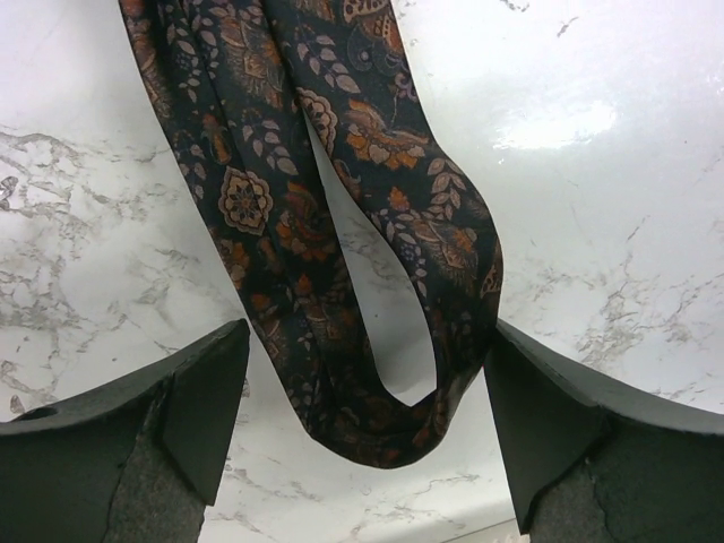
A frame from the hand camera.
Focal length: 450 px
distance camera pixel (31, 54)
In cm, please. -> 12.6 centimeters
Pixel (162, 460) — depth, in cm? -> 8.6 centimeters
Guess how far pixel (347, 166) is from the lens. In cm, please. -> 12.8 centimeters
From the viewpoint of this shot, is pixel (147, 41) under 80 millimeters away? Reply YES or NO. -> NO
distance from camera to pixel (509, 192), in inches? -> 5.7 inches
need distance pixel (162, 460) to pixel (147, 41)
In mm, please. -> 106 millimeters
